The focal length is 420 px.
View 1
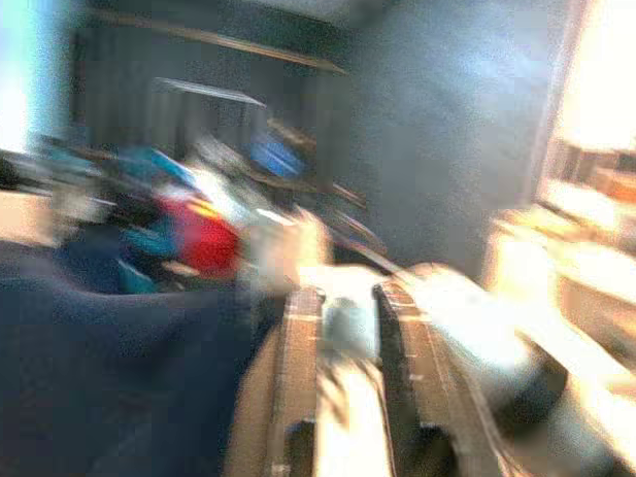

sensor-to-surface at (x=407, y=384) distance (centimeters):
7
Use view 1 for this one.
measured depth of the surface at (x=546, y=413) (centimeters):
25
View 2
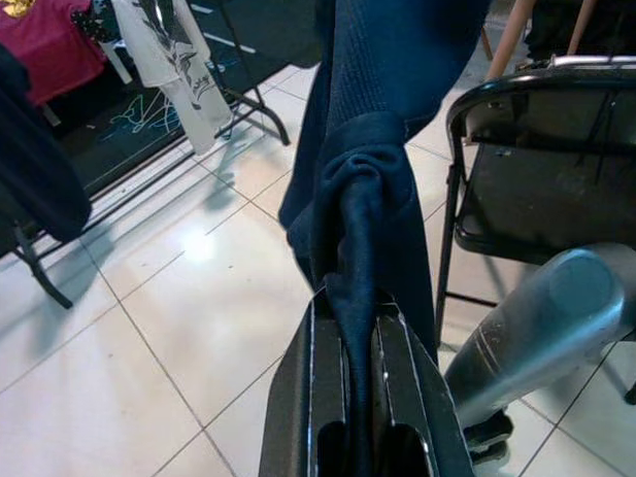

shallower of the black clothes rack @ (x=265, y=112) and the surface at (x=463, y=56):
surface at (x=463, y=56)
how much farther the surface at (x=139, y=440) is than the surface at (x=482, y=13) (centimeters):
81
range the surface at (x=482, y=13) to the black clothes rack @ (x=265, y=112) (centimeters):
145
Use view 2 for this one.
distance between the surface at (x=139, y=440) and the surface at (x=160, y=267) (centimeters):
53
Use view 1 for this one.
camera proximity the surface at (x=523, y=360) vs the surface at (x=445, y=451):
surface at (x=445, y=451)
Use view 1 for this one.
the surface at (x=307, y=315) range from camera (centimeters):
9
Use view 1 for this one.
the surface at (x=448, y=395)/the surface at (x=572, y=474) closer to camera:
surface at (x=448, y=395)
